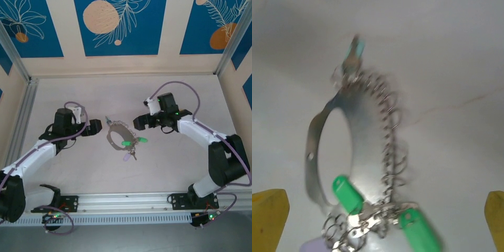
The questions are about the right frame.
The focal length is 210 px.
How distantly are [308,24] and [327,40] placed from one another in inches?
2.24

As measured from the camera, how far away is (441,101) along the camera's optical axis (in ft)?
0.670

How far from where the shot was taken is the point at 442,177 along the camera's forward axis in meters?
0.188

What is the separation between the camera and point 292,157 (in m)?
0.272

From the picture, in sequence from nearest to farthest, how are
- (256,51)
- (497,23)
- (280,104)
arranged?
(497,23)
(280,104)
(256,51)

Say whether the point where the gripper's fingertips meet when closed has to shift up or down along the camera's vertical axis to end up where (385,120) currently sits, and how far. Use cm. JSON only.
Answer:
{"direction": "up", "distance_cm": 4.0}

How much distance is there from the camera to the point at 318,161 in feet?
0.830

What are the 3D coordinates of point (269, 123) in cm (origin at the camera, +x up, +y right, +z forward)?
(0.4, -15.8, 30.5)

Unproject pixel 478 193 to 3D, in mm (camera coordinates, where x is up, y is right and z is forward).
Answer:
(-57, 87, 173)

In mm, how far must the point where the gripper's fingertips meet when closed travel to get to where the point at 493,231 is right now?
48

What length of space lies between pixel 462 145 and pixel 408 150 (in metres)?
0.052

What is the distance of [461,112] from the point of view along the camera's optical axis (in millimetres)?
194

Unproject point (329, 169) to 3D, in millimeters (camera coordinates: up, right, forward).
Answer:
(-51, -56, 243)

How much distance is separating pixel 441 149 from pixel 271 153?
0.231 metres

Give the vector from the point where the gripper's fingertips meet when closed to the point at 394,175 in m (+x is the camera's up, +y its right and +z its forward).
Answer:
(-0.017, 0.012, 0.115)

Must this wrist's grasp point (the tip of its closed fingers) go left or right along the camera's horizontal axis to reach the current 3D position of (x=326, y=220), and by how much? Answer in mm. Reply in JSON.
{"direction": "left", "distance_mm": 62}

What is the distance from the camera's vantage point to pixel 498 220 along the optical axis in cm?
8.3

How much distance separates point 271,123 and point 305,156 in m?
0.087

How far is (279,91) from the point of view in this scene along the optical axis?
0.312 metres

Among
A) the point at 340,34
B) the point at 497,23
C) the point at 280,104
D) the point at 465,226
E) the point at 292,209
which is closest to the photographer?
the point at 465,226

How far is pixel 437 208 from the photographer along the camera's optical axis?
0.607 feet

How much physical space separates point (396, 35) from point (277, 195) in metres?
0.217

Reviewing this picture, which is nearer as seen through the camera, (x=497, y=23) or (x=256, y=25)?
(x=497, y=23)

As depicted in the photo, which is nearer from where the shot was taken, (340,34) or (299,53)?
(340,34)

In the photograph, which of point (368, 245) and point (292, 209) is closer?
point (368, 245)

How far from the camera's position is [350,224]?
0.217 m

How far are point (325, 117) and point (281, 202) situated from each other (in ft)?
0.588
